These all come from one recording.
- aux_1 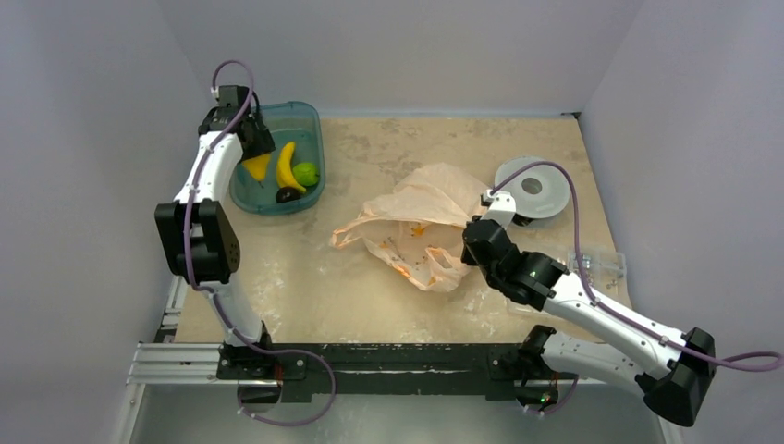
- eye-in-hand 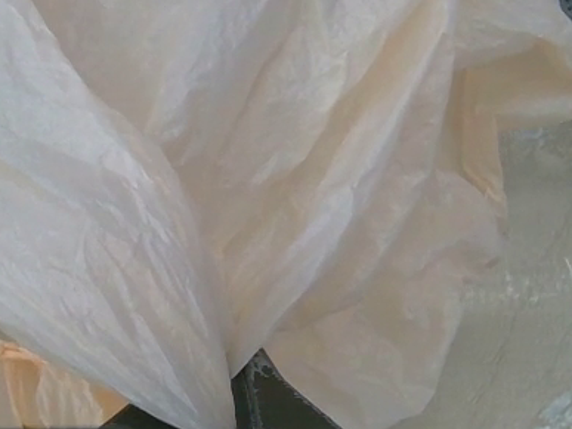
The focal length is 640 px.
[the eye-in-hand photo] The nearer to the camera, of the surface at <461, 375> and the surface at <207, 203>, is the surface at <207, 203>.
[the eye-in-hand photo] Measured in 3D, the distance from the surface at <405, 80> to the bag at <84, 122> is 6.8 centimeters.
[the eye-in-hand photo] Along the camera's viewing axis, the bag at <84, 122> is 10.6 centimeters out.
